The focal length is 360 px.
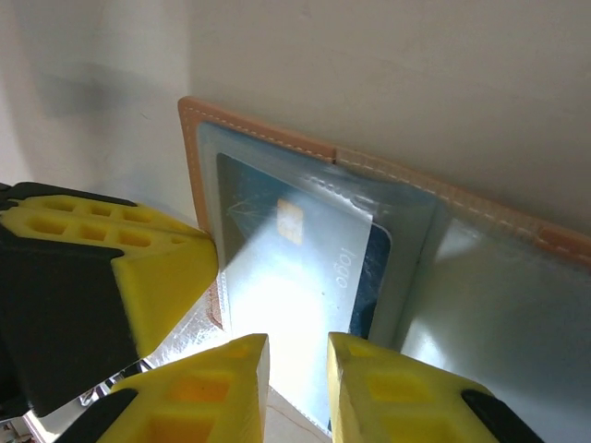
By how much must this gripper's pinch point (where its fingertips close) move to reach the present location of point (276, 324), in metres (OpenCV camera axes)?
(-0.007, 0.001, 0.029)

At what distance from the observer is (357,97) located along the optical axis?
82 mm

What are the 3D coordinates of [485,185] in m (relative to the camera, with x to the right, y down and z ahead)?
(0.038, -0.007, 0.072)

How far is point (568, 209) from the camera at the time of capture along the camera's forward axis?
0.212ft

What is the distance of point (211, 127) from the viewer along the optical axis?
4.33 inches

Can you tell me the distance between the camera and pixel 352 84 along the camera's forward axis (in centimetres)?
8.2

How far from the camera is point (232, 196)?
11.1 cm

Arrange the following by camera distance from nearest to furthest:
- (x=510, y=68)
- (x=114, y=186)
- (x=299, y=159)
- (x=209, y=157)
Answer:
(x=510, y=68)
(x=299, y=159)
(x=209, y=157)
(x=114, y=186)

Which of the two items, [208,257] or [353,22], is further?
[208,257]

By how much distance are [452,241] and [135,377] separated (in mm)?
69

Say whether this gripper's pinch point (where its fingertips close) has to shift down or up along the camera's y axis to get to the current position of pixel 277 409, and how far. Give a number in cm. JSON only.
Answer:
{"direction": "down", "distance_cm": 5.4}

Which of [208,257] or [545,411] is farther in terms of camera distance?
[208,257]

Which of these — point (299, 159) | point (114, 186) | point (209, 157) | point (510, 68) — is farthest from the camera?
point (114, 186)

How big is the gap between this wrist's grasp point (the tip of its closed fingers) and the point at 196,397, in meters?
0.030

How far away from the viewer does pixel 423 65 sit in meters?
0.071

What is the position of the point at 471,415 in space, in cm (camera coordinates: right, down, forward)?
(2.8, 3.0, 5.6)

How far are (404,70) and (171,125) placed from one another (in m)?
0.090

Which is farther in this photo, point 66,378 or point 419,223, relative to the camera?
point 66,378

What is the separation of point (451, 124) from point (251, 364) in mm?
62

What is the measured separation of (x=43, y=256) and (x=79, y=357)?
3.3 centimetres

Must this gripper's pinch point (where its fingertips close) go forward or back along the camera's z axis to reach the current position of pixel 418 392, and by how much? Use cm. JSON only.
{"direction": "back", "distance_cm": 2.5}

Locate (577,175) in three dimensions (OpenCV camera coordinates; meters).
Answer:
(0.049, -0.008, 0.062)

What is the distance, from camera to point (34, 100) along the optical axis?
0.211 m

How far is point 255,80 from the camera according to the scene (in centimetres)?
9.9

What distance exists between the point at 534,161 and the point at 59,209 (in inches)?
5.42

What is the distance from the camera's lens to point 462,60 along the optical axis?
0.217 ft

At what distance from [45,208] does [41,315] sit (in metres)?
0.037
